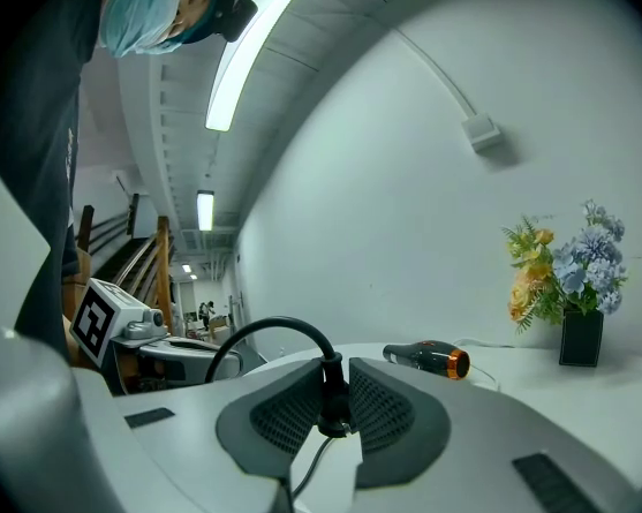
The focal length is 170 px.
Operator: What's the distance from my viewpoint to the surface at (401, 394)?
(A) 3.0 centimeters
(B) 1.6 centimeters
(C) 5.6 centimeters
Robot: (C) 5.6 centimeters
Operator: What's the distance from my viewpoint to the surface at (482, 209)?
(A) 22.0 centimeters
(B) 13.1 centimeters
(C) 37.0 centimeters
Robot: (C) 37.0 centimeters
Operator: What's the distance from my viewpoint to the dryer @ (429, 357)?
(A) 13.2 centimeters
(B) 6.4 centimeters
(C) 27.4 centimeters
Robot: (C) 27.4 centimeters
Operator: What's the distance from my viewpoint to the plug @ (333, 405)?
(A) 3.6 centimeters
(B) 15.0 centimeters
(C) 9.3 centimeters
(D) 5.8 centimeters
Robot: (C) 9.3 centimeters
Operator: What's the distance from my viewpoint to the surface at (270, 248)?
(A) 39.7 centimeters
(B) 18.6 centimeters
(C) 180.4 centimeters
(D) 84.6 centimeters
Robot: (C) 180.4 centimeters
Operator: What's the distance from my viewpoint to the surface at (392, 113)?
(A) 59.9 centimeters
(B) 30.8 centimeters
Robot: (A) 59.9 centimeters
